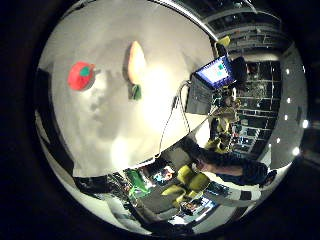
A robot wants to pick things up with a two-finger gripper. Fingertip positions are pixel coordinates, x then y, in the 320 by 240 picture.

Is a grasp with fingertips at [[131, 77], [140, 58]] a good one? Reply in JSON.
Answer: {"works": false, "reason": "too_narrow"}

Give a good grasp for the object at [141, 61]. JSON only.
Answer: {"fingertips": [[124, 67], [146, 70]]}

